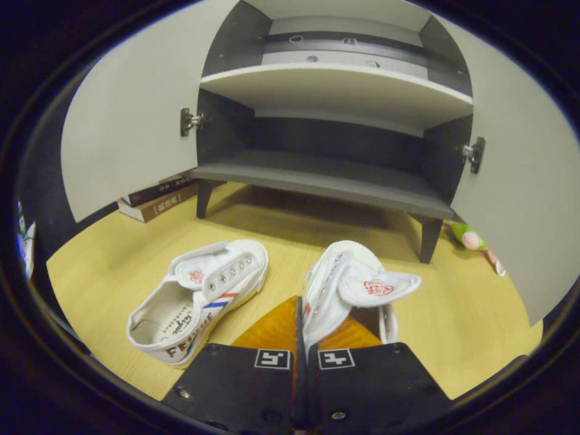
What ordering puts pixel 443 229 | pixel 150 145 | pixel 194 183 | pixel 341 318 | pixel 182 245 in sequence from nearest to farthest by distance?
pixel 341 318
pixel 150 145
pixel 182 245
pixel 443 229
pixel 194 183

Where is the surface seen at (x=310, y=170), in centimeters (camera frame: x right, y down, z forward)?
(3.6, -9.4, 32.9)

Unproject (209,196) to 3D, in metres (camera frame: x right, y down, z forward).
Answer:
(-0.162, -0.048, 0.368)

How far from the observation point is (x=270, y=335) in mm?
89

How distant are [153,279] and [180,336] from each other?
16.1 centimetres

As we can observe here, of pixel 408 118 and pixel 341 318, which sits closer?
pixel 341 318

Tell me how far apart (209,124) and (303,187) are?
0.267 meters

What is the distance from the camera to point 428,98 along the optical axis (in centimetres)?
18.3

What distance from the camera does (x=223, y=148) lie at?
1.347 feet

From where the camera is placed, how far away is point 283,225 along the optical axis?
1.248ft

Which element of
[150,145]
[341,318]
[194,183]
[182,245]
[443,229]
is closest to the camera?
[341,318]

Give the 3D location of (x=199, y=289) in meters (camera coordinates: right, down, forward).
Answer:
(-0.086, 0.075, 0.157)

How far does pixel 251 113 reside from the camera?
1.526 ft

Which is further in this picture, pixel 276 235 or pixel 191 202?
pixel 191 202

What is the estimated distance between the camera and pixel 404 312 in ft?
0.640

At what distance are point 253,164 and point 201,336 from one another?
326 millimetres

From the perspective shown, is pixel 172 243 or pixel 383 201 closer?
pixel 383 201

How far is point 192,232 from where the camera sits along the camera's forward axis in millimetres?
343

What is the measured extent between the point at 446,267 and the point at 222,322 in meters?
0.381

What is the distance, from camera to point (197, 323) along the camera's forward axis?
0.132 meters

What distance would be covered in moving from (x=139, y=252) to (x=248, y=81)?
39.8 cm

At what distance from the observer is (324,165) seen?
0.373 meters

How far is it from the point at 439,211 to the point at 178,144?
43.8 cm
